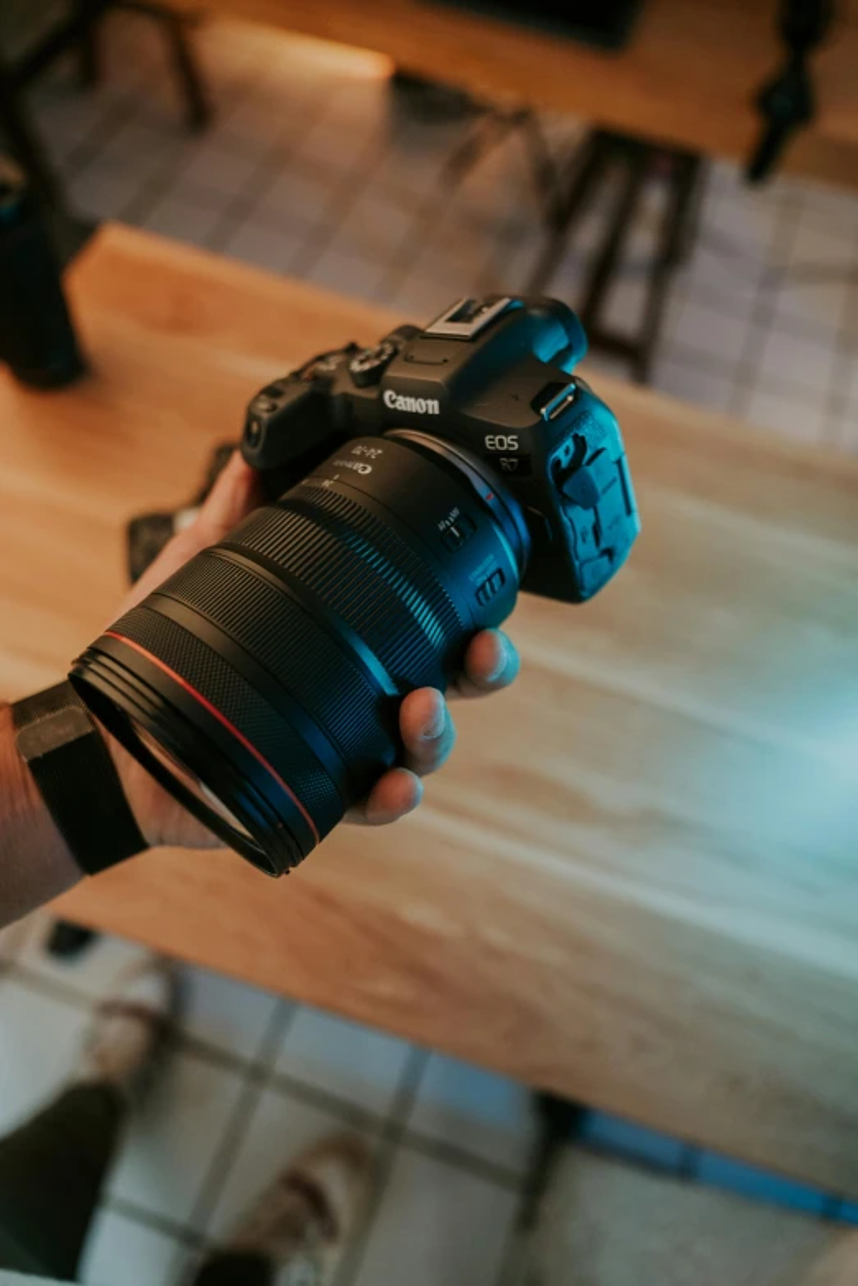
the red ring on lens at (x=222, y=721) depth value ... 322 mm
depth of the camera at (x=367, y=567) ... 358 mm
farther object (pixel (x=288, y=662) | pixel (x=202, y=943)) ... Pixel (x=202, y=943)
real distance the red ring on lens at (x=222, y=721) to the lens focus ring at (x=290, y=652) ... 31 mm
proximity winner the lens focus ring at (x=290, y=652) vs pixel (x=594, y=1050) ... The lens focus ring at (x=290, y=652)
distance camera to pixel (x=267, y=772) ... 325 mm
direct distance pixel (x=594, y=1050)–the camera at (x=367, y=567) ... 187 mm
